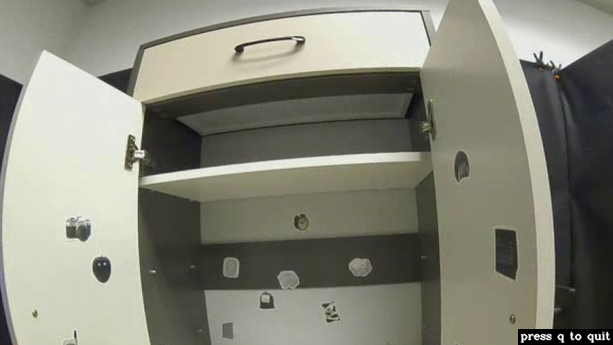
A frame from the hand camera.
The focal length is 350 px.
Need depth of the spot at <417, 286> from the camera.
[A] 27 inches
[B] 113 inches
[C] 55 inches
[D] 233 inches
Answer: [A]
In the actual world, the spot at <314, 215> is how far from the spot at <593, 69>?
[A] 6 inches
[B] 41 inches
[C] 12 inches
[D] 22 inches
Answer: [B]
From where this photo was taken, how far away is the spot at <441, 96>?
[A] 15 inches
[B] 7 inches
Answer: [A]
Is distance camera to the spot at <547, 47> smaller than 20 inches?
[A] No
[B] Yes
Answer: [A]
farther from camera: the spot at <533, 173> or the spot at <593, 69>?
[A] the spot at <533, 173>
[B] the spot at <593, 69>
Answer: [B]
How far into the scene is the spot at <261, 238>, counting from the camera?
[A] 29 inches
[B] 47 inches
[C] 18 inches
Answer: [A]
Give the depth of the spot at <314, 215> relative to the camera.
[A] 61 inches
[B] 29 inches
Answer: [B]
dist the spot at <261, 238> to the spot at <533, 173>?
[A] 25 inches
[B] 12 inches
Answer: [A]
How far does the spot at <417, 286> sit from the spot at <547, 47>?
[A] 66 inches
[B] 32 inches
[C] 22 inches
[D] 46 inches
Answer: [D]
